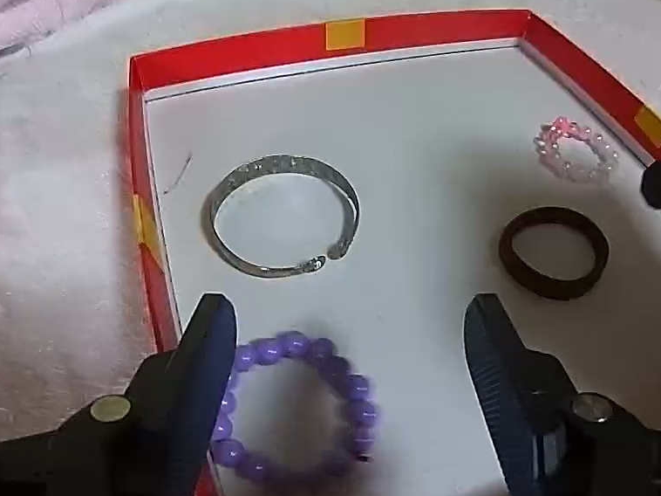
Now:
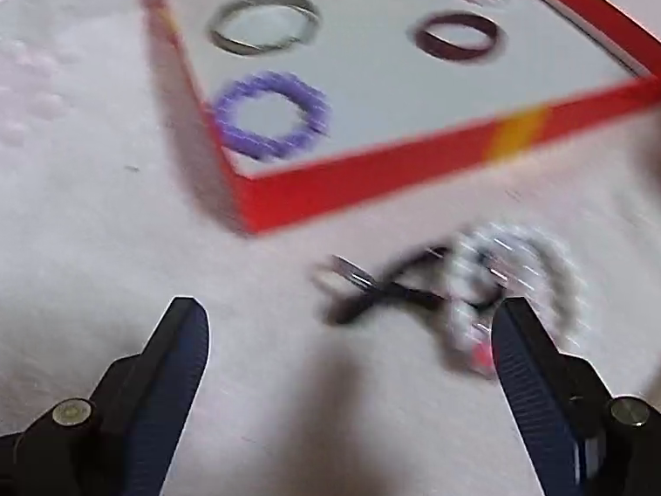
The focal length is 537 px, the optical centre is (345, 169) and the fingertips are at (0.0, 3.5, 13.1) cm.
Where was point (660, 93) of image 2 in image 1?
out of view
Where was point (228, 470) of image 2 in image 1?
out of view
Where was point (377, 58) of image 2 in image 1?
[440, 288]
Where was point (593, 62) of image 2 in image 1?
out of view
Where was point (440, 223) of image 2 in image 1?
out of view
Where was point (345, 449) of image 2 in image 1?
out of view
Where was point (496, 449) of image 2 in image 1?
out of view
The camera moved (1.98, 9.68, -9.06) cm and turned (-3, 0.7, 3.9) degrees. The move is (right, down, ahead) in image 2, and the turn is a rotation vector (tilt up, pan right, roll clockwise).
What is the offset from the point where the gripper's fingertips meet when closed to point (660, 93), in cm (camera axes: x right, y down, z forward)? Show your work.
In image 1: out of view, so can't triangulate
Estimated depth: about 27.5 cm
Right of the camera: about 18.6 cm
Down from the camera: about -4.4 cm
From the fingertips = (right, down, depth) - fingertips = (18.6, -4.4, 27.5) - (0.0, 3.5, 13.1) = (18.6, -7.9, 14.4) cm
Between the fingers? no
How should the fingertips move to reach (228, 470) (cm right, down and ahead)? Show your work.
In image 1: out of view, so can't triangulate
Estimated depth: about 14.5 cm
Right of the camera: about -3.6 cm
Down from the camera: about 9.3 cm
From the fingertips = (right, down, depth) - fingertips = (-3.6, 9.3, 14.5) - (0.0, 3.5, 13.1) = (-3.6, 5.8, 1.4) cm
Between the fingers? no
